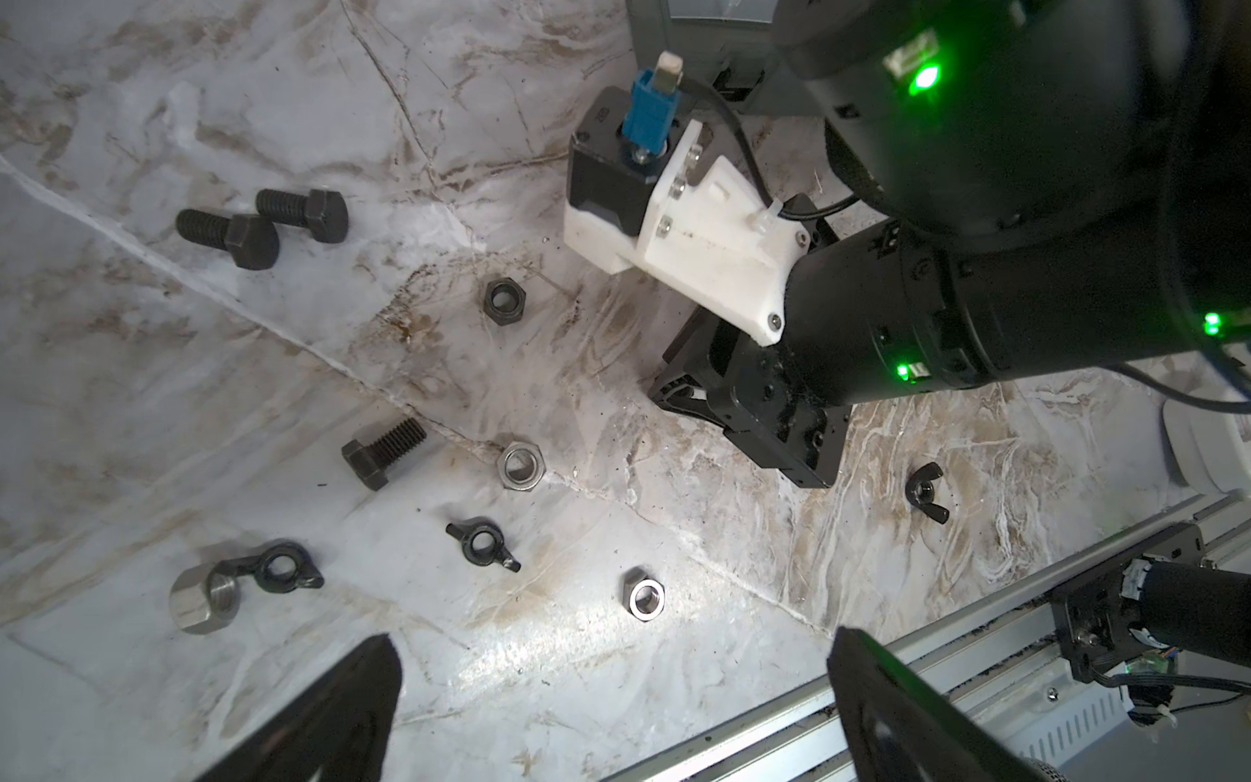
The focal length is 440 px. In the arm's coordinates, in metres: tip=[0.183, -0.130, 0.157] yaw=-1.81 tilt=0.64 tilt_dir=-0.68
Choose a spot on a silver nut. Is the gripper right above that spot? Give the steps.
Silver nut: pixel (643, 601)
Going straight down, the gripper lands at: (528, 544)
Offset right in the picture ≈ 0.064 m
Offset up in the picture ≈ -0.033 m
Picture right, in the arm's axes = (cos(yaw), sin(yaw)) = (cos(-1.81), sin(-1.81)) = (-0.237, -0.972)
Picture up, in the arm's axes = (-sin(yaw), cos(yaw)) = (0.972, -0.237)
Move = offset right × picture right + offset up × picture up = 0.064 × (-0.237, -0.972) + (-0.033) × (0.972, -0.237) = (-0.047, -0.054) m
New position = tip + move = (0.183, -0.130) + (-0.047, -0.054) = (0.136, -0.184) m
Length of the move = √((-0.047)² + (-0.054)²) = 0.072 m
Lined up (within 0.02 m)? 0.072 ≥ 0.02, so no
